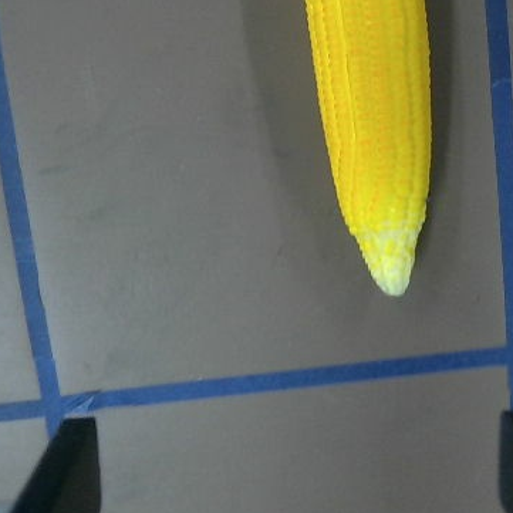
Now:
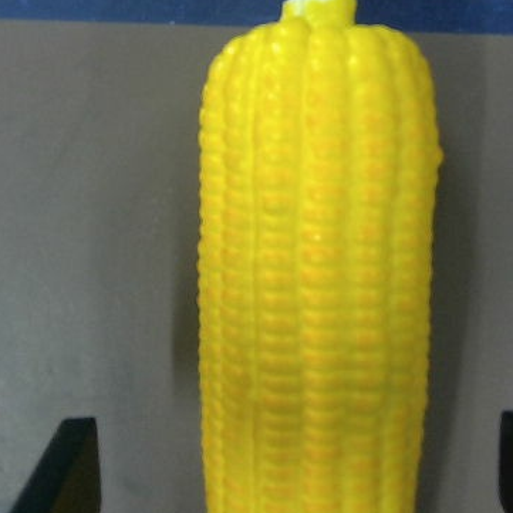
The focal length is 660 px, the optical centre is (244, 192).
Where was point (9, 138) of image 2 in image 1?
out of view
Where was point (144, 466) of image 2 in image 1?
[286, 141]
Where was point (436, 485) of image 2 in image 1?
[449, 131]
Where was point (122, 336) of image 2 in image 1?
[265, 69]
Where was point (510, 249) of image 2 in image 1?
out of view
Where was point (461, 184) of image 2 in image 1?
out of view
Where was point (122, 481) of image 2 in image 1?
[275, 151]
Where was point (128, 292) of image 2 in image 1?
[265, 44]
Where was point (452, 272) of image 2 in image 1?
[441, 7]
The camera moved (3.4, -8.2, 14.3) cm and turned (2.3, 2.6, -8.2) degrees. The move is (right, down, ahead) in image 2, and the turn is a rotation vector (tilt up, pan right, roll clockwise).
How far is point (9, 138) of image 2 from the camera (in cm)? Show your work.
In image 1: out of view, so can't triangulate
Estimated depth: about 16.4 cm
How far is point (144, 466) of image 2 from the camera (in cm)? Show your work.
In image 1: (286, 141)
Lens distortion: small
With the camera's turn undone = (286, 141) rotated by (-2.3, -2.6, 8.2) degrees = (261, 172)
Disparity in y = 172 - 466 = -294 px
Pixels from centre = 172 - 192 = -20 px
Depth = (focal length * move down - pixels from centre * move ahead) / disparity = (660 * (-8.2) - (-20) * 14.3) / (-294) = (-5412 - (-286)) / (-294) = -5126 / (-294) = 17.4 cm
